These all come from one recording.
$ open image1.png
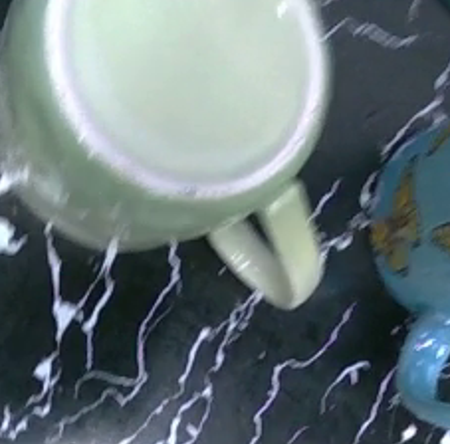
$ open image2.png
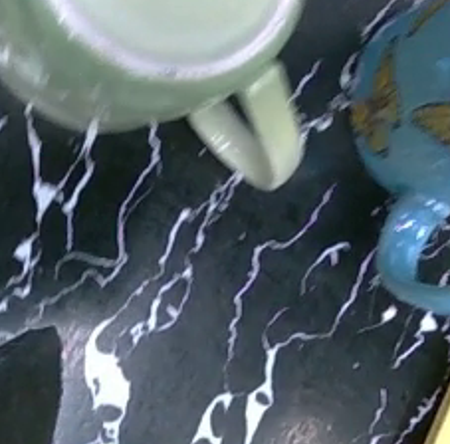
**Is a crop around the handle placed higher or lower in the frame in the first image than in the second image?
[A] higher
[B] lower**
[B] lower

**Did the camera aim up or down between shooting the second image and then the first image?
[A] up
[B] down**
[A] up

